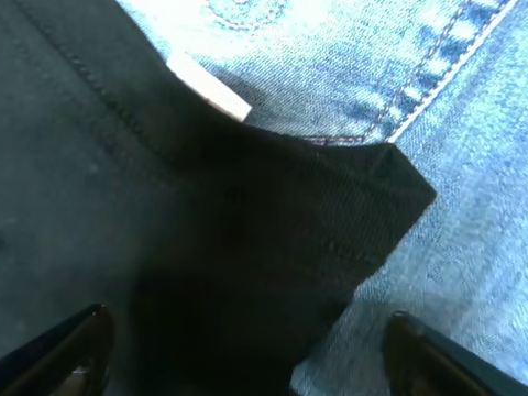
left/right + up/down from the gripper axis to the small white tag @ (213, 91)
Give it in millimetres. left 9 mm and up 55 mm
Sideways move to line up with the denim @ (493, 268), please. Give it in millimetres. right 66 mm
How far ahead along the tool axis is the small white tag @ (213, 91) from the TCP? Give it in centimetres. approx. 3.0 cm
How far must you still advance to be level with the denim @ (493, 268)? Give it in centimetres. approx. 0.7 cm
